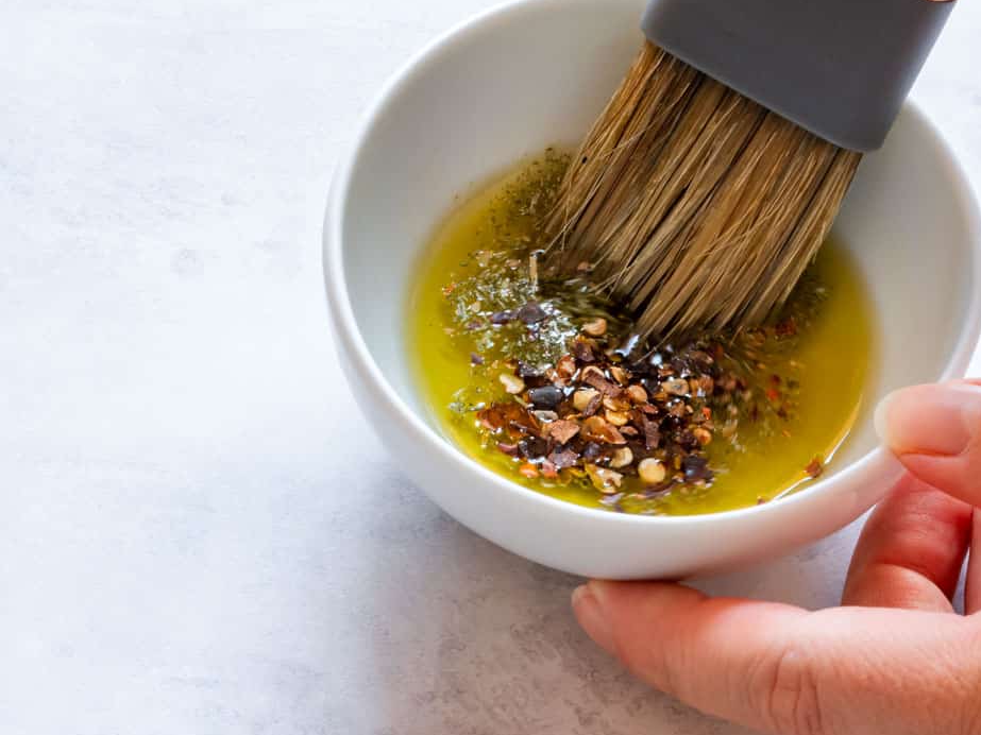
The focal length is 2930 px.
the white ceramic bowl distance from lens	44.4 cm
